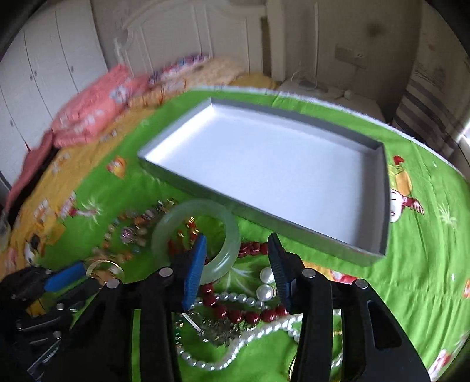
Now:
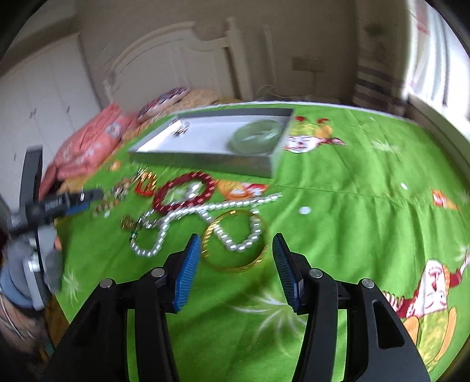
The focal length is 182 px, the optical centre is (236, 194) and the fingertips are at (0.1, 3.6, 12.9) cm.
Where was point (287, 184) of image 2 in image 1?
[380, 279]
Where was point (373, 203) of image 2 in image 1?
[432, 303]
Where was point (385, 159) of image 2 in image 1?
[447, 238]
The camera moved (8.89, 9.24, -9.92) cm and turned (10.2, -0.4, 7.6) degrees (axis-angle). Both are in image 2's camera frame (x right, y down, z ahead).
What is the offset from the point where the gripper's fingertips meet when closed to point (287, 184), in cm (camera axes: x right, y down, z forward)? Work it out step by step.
Same point in image 1: (380, 279)
Lens distortion: too large to triangulate
Depth by eye ≈ 20.0 cm
Right of the camera ≈ 5.8 cm
Down from the camera ≈ -1.1 cm
From the fingertips = (right, down, depth) - fingertips = (5.8, -1.1, 20.0) - (0.1, 3.6, 12.9) = (5.7, -4.7, 7.1) cm
Is that point where the fingertips would close? no
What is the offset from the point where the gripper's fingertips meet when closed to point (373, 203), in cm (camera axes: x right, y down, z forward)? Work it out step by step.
Same point in image 1: (432, 303)
Lens distortion: too large to triangulate
Depth by eye ≈ 15.2 cm
Right of the camera ≈ 14.6 cm
Down from the camera ≈ 1.0 cm
From the fingertips = (right, down, depth) - fingertips = (14.6, 1.0, 15.2) - (0.1, 3.6, 12.9) = (14.5, -2.6, 2.3) cm
Is that point where the fingertips would close? no
